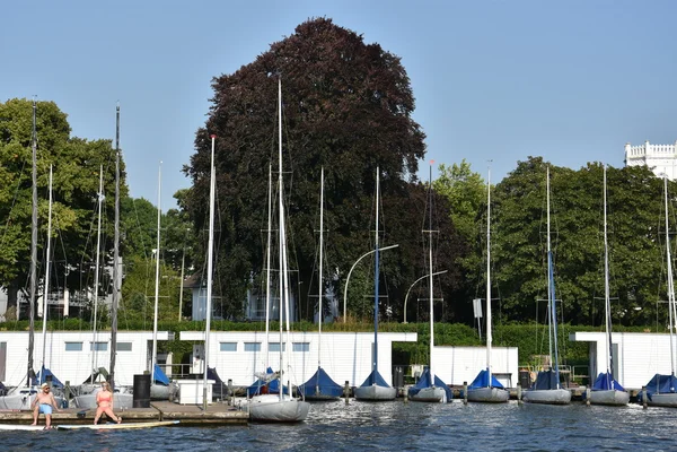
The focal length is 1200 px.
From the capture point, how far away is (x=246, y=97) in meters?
75.4

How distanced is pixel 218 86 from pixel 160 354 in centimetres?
1831

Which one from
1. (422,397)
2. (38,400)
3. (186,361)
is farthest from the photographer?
(186,361)

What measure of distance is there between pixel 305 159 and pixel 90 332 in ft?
54.1

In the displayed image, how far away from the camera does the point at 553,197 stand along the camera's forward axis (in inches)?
3123

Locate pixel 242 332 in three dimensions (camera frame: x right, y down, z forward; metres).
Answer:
(-5.43, 6.00, 67.31)

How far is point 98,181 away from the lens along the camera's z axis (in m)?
78.1

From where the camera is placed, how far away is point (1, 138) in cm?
7694

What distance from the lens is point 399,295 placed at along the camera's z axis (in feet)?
254

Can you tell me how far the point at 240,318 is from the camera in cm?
7462

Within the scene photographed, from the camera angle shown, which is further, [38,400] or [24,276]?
[24,276]

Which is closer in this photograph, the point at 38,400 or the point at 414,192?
the point at 38,400

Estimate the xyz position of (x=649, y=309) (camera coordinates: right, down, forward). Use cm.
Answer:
(1937, 517, 7456)

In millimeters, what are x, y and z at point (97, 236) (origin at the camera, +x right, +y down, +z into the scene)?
(-15113, 672, 75062)

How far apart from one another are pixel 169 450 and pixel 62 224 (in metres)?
38.4

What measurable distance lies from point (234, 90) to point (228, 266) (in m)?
12.4

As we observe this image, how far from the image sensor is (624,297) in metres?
75.8

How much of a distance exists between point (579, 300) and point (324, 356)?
1786cm

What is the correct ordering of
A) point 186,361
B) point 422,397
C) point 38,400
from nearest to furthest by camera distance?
1. point 38,400
2. point 422,397
3. point 186,361

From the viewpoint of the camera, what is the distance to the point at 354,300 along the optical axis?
72.8 m

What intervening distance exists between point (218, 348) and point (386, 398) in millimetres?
10931

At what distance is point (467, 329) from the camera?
76062 mm

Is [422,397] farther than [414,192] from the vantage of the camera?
No
